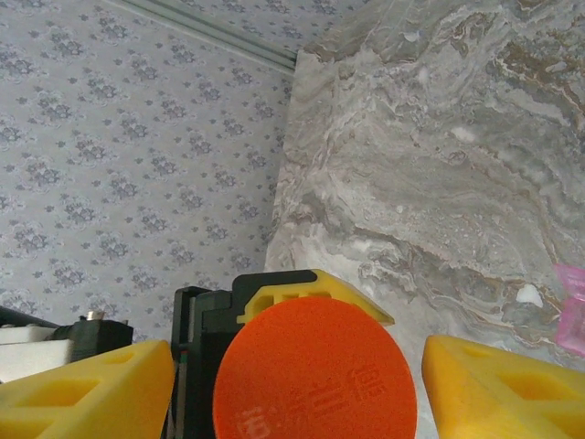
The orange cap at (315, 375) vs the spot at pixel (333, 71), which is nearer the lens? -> the orange cap at (315, 375)
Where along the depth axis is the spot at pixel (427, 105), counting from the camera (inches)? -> 17.3 inches
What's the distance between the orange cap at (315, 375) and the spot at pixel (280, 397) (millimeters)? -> 9 millimeters
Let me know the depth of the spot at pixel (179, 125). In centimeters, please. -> 72.5 centimeters
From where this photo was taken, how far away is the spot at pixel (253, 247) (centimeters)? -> 81.5 centimeters
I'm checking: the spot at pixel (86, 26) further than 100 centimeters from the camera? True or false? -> false
